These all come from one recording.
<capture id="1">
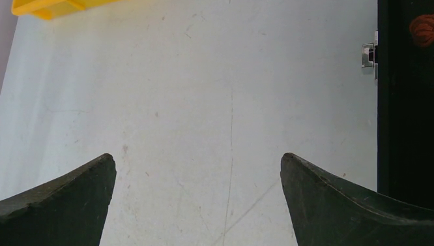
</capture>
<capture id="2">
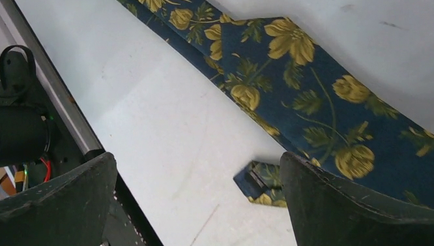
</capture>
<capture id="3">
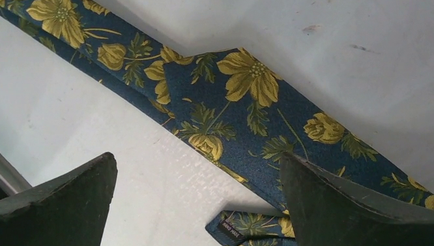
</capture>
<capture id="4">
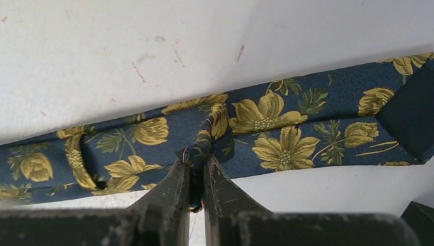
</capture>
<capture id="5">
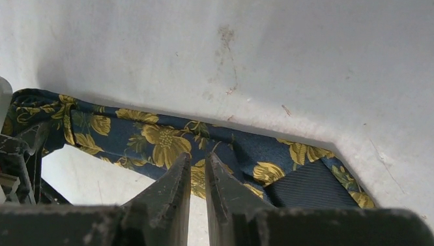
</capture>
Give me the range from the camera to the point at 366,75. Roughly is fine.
14 centimeters.
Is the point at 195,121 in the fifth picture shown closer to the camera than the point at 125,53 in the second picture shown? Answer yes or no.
Yes.
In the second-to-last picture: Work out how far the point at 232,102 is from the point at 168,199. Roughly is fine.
11 centimeters.
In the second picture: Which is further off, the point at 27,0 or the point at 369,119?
The point at 27,0.
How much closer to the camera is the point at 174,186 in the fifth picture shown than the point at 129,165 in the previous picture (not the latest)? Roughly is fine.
10 centimeters.
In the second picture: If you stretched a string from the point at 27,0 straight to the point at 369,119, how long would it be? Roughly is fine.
37 centimeters.
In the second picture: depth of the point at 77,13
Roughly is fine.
29 centimeters.
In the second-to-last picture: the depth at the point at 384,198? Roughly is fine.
21 centimeters.
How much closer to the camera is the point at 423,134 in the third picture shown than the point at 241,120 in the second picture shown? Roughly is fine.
6 centimeters.
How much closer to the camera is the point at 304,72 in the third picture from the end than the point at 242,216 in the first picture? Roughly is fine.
10 centimeters.
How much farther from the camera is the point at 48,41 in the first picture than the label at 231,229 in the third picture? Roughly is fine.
36 centimeters.
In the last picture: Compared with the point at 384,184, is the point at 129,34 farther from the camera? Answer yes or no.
Yes.
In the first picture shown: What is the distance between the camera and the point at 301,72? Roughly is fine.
27 centimeters.
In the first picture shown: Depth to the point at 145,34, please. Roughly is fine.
40 centimeters.
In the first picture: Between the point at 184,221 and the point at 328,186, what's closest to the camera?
The point at 328,186.
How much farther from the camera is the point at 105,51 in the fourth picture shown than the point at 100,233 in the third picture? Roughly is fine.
6 centimeters.
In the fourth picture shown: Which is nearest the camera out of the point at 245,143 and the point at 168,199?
The point at 168,199.
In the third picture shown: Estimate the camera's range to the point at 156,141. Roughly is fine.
21 centimeters.
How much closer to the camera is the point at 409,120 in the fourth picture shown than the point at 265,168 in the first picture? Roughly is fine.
9 centimeters.
